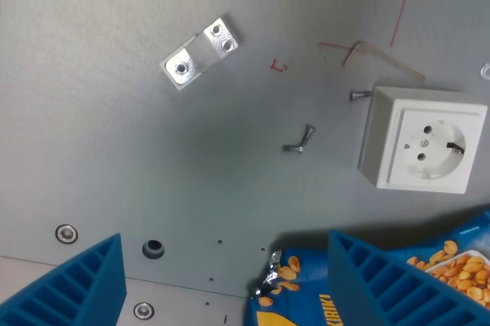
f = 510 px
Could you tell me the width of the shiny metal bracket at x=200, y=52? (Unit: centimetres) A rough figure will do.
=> 2 cm
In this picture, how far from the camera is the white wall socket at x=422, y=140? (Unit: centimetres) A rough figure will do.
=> 36 cm
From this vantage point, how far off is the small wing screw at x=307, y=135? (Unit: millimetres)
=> 386 mm
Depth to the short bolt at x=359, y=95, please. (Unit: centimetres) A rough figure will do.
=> 38 cm
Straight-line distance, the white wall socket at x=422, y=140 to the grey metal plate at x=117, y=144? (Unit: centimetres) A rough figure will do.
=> 22 cm
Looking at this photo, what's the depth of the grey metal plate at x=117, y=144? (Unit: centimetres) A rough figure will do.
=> 39 cm
